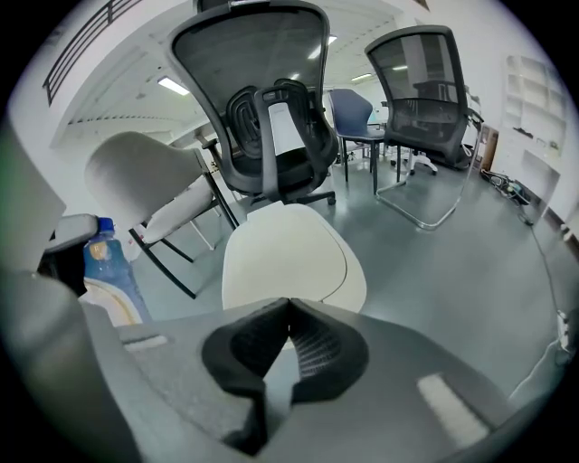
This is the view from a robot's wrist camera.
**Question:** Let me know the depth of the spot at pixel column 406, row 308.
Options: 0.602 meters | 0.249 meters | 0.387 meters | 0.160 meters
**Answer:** 0.387 meters

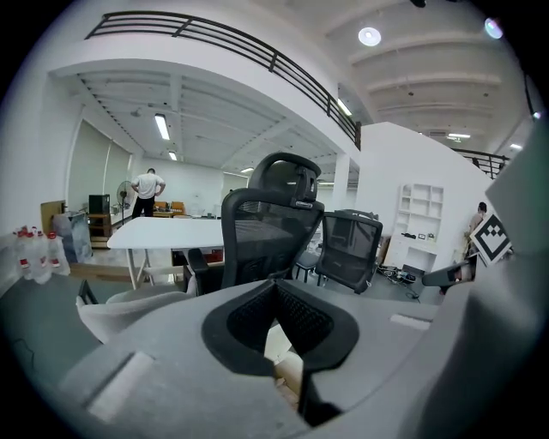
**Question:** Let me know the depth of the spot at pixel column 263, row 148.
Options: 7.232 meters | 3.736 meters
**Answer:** 3.736 meters

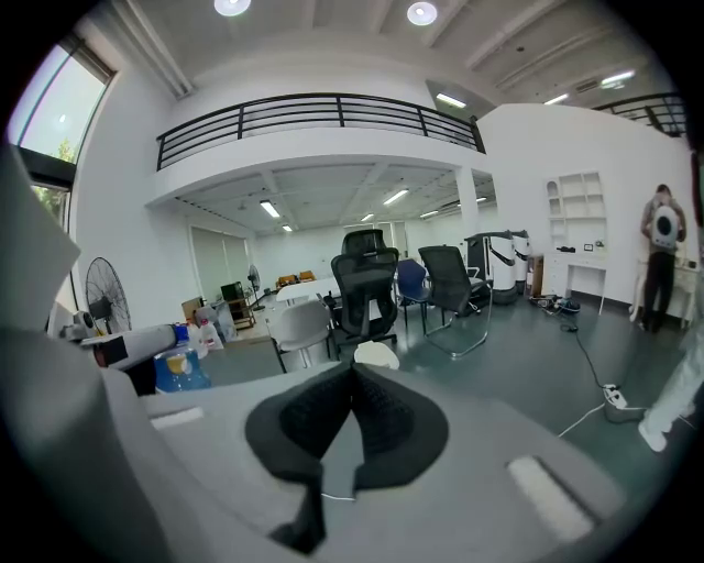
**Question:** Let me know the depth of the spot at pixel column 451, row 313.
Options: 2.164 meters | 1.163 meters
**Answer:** 2.164 meters

